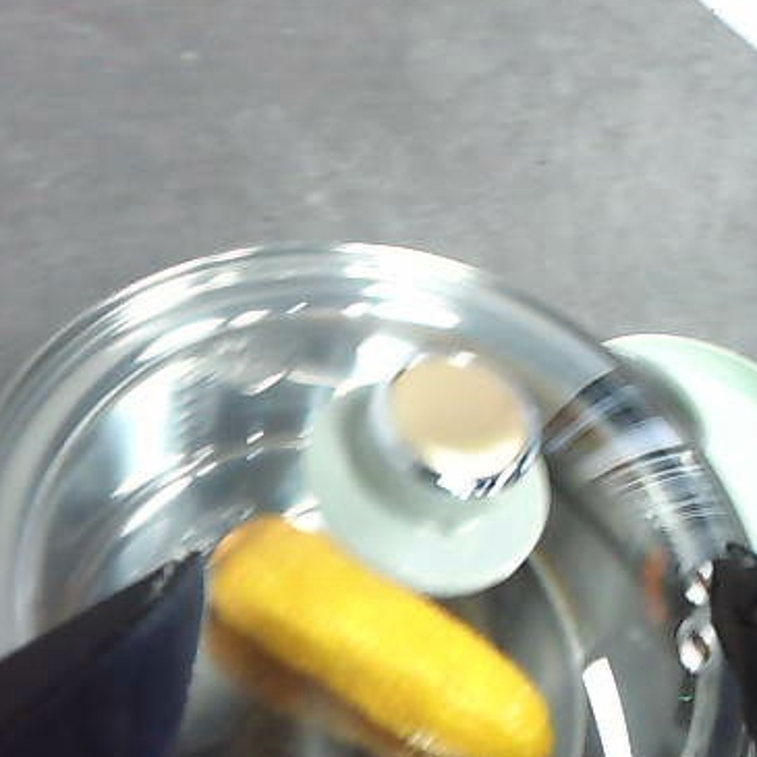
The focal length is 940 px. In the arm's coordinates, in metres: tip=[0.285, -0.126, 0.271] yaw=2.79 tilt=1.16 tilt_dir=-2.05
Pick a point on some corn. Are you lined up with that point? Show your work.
Corn: pixel (384, 646)
Going straight down, the gripper lands: below the picture
Error right in the picture ≈ 0.008 m
Error up in the picture ≈ 0.047 m
Picture right, in the arm's axes = (cos(yaw), sin(yaw)) = (cos(2.79), sin(2.79)) = (-0.939, 0.344)
Picture up, in the arm's axes = (-sin(yaw), cos(yaw)) = (-0.344, -0.939)
Move = error right × picture right + error up × picture up = 0.008 × (-0.939, 0.344) + 0.047 × (-0.344, -0.939) = (-0.024, -0.041) m
Target = tip + move = (0.285, -0.126) + (-0.024, -0.041) = (0.261, -0.167) m
Length of the move = √((-0.024)² + (-0.041)²) = 0.048 m
Lined up (within 0.02 m)? 0.048 ≥ 0.02, so no
